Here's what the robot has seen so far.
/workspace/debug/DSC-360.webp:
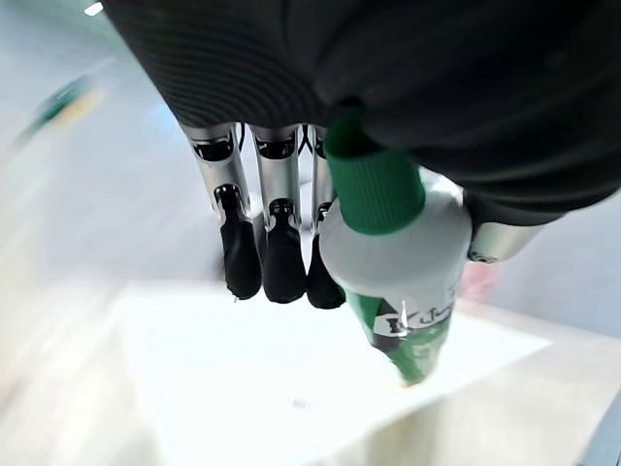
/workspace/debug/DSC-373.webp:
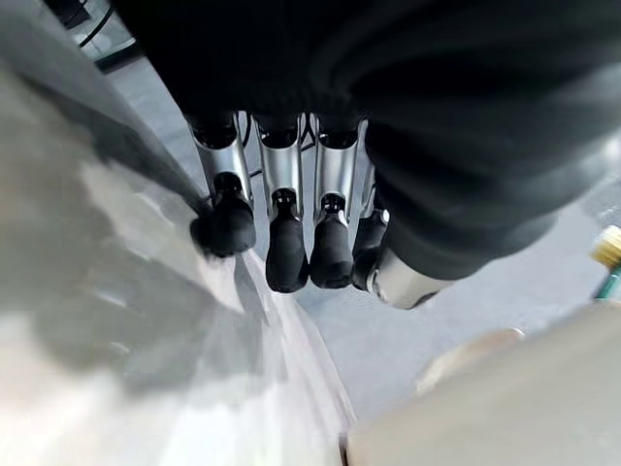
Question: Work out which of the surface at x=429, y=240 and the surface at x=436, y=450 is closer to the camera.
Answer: The surface at x=429, y=240.

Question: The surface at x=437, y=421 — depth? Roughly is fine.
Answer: 7 inches.

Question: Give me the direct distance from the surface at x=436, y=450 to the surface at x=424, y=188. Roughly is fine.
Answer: 6 inches.

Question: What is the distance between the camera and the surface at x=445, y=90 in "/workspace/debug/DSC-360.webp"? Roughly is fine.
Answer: 2 inches.

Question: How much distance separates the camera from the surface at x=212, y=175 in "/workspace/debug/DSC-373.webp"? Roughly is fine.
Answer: 5 inches.

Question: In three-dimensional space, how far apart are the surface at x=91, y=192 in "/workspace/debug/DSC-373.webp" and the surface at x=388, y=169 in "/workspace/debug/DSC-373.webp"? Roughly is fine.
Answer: 3 inches.

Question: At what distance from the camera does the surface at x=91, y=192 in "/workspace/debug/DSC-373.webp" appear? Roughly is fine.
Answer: 3 inches.

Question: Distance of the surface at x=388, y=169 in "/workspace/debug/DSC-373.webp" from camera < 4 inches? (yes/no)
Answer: Yes.

